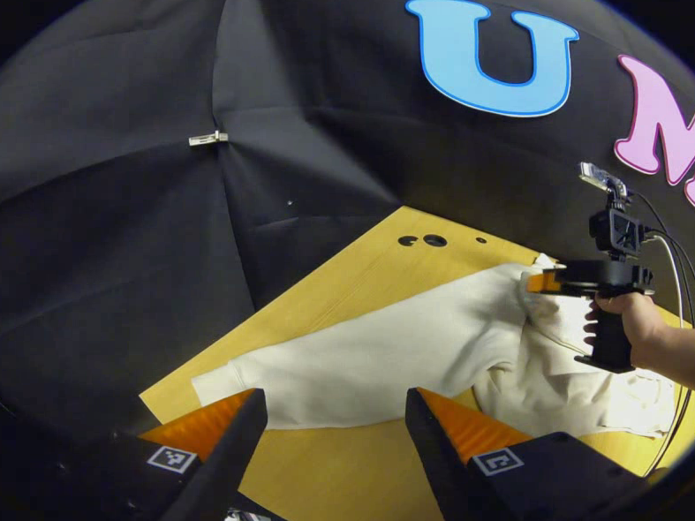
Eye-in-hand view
<question>Which object lies further away from the lens, the wooden table located at x=341, y=484 or the cream long-sleeved garment located at x=394, y=356?</question>
<answer>the cream long-sleeved garment</answer>
<question>More than 180 cm between the camera and pixel x=365, y=185? Answer yes or no.</question>
<answer>no</answer>
<question>Depth estimate for pixel x=320, y=403, please. (in cm)</question>
<answer>roughly 27.8 cm</answer>
